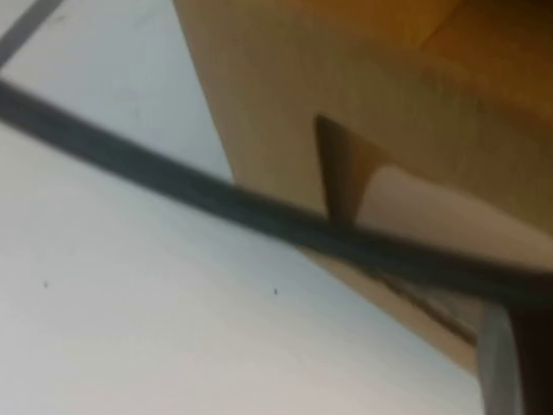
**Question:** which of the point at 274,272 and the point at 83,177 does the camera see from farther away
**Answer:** point at 83,177

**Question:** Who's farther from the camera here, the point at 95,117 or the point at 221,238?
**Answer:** point at 95,117

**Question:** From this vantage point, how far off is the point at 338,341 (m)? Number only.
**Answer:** 0.405

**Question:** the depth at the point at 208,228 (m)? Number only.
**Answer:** 0.469

